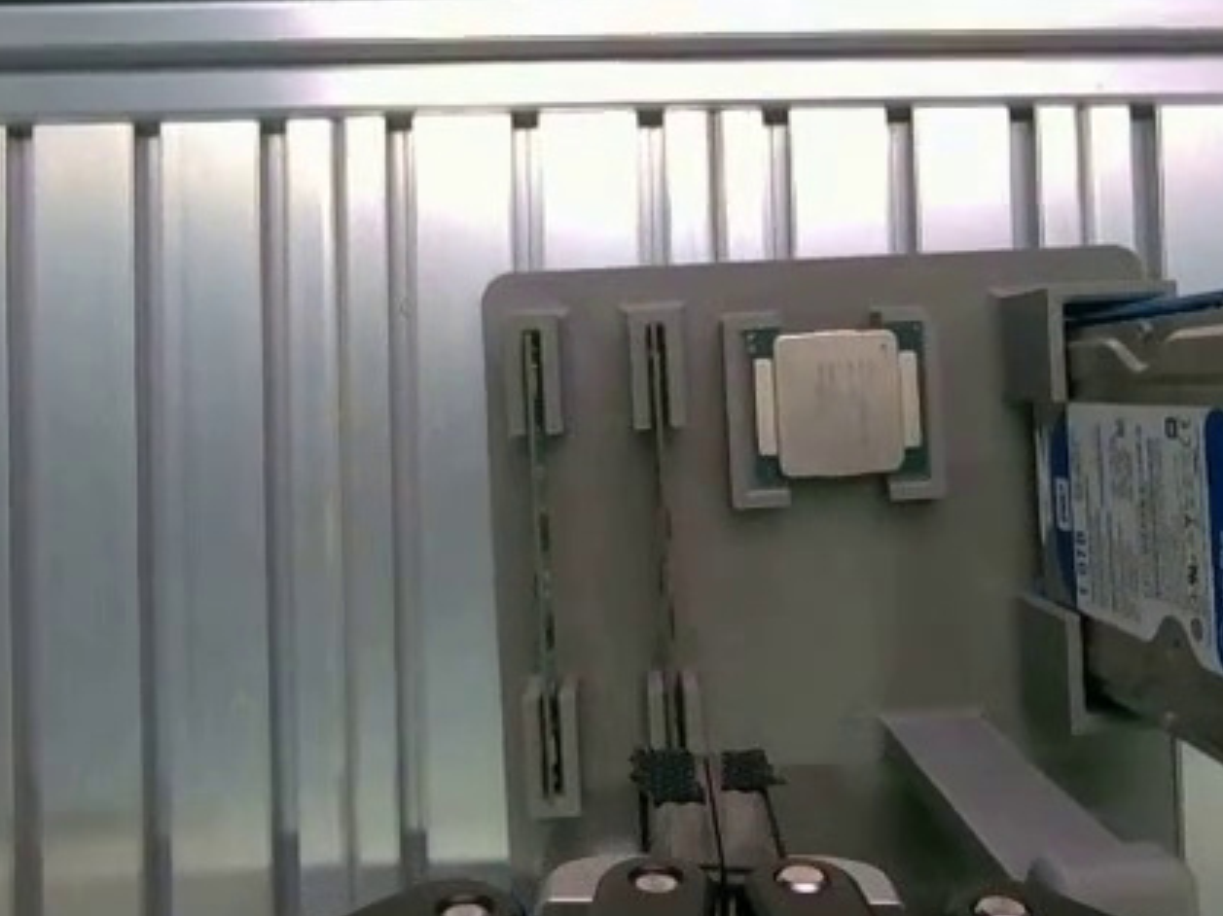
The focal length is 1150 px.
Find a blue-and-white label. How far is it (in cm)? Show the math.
Location: (1139, 476)
Edge pixels: (1137, 405), (1153, 635)
Size in pixels = sqrt((1153 - 1137)^2 + (635 - 405)^2) = 231 px
Actual size: about 5.6 cm
Distance from the camera = focal length * actual size / size in pixels = 1150 * 5.6 / 231 = 27.9 cm
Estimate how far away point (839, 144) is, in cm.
36.9
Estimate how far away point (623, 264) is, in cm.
36.4
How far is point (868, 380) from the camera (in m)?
0.343
